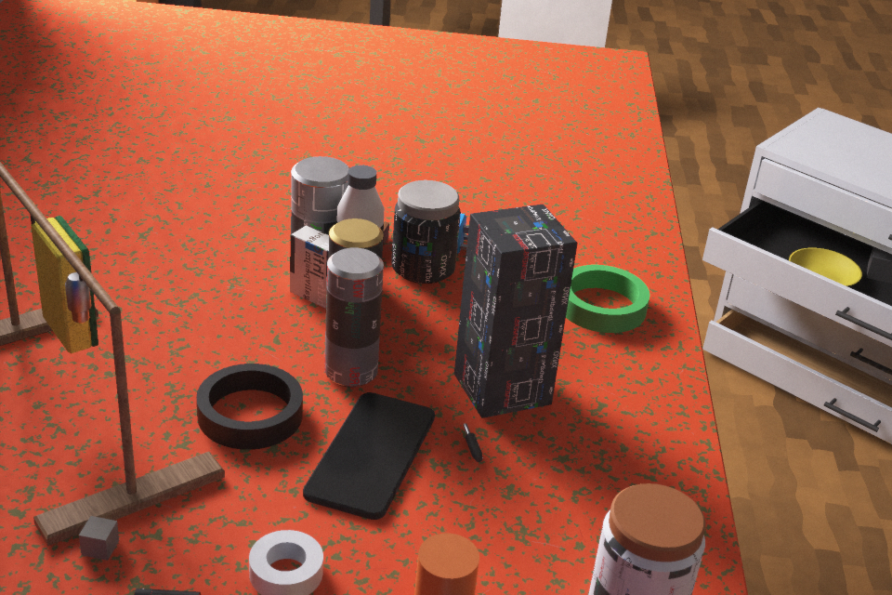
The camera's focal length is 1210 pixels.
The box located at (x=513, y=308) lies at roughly 110.3 cm from the camera.
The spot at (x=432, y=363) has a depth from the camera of 123.4 cm.
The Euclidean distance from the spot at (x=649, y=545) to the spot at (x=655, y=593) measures 4.4 cm.
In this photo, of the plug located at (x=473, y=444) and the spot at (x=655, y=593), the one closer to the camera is the spot at (x=655, y=593).
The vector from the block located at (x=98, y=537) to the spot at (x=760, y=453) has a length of 186.5 cm.
